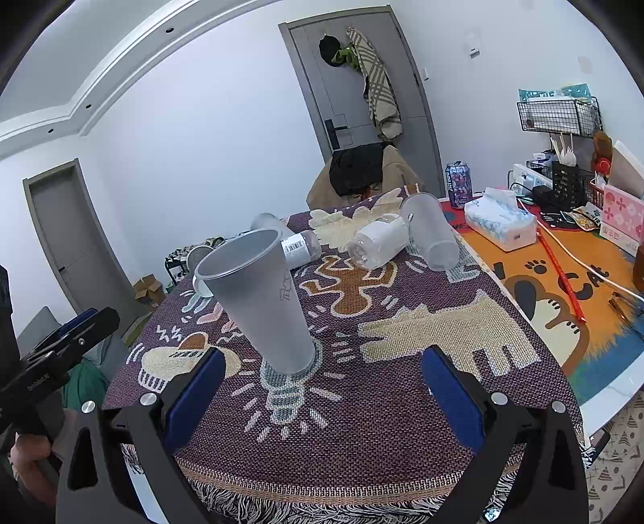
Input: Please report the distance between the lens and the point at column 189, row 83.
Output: Approx. 135.0cm.
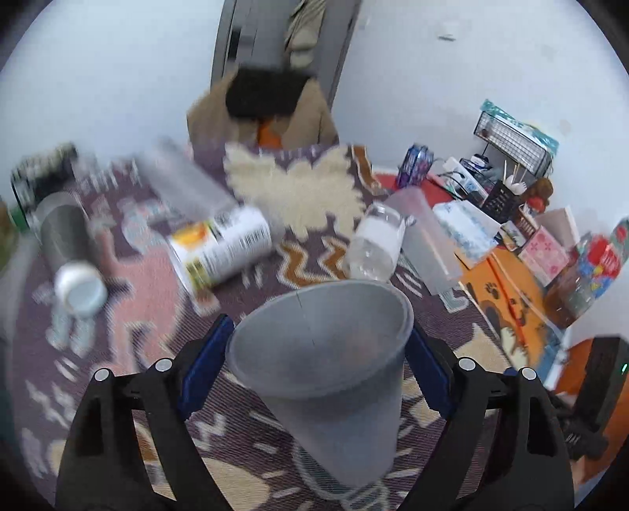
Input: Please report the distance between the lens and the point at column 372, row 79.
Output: Approx. 115.9cm.
